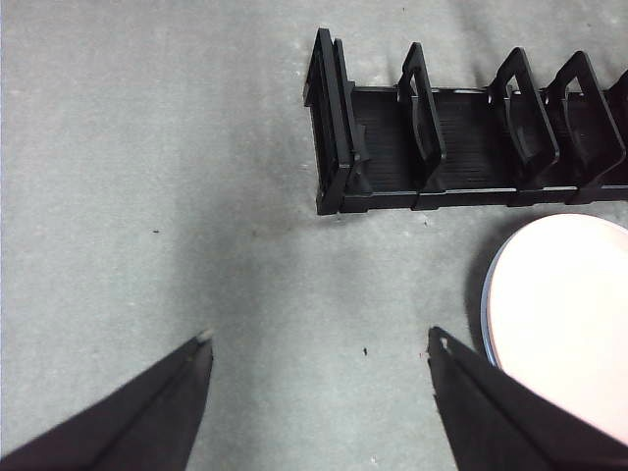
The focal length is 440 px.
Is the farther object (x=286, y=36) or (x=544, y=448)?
(x=286, y=36)

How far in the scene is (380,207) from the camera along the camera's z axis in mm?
377

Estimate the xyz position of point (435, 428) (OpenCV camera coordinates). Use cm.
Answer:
(8.2, 13.9, 32.4)

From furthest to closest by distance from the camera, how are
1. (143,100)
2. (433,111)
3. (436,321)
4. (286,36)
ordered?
(286,36), (143,100), (436,321), (433,111)

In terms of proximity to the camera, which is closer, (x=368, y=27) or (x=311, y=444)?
(x=311, y=444)

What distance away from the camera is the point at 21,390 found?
11.31 inches

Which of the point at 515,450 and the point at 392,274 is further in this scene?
the point at 392,274

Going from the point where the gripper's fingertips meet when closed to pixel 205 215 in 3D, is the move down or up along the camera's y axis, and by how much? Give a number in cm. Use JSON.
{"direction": "up", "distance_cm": 4.6}

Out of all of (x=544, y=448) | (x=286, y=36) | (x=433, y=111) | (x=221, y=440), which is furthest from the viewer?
(x=286, y=36)

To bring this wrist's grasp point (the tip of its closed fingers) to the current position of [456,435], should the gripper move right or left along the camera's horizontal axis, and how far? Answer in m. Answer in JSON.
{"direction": "right", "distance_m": 0.030}

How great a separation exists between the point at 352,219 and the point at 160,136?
0.17m

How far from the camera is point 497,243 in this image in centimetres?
39.0

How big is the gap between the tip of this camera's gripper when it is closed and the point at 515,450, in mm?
57

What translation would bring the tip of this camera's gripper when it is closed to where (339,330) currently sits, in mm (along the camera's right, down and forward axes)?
(12, 42, 215)

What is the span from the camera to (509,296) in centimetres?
37.2

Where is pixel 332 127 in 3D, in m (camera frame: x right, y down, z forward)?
(0.007, -0.076, 0.312)

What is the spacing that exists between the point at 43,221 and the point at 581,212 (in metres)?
0.46

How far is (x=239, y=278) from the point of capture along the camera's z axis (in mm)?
338

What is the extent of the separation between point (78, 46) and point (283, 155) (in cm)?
20.0

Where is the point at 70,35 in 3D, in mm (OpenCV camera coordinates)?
(-219, -174, 389)

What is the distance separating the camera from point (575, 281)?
389mm

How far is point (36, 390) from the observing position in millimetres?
289

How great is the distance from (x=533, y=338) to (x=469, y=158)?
0.544 feet

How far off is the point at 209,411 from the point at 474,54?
42.3 cm

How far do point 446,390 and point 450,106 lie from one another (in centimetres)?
37.2

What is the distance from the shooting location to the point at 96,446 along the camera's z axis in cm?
7.2

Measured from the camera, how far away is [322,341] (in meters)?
0.33
